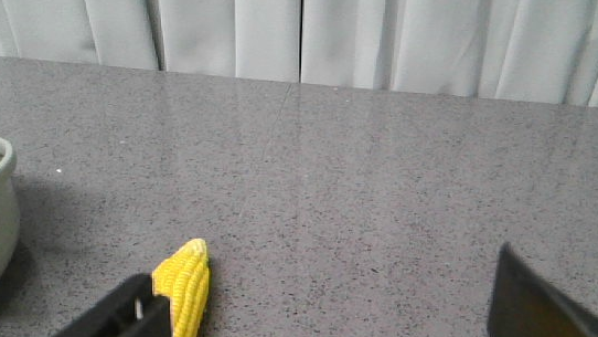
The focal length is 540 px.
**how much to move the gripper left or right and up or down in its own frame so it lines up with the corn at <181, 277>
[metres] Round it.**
Aligning the claw with the corn at <181, 277> in the gripper's own frame takes 0.10 metres left and 0.13 metres down.

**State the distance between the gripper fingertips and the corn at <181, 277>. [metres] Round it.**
The fingertips are 0.27 metres from the corn at <181, 277>.

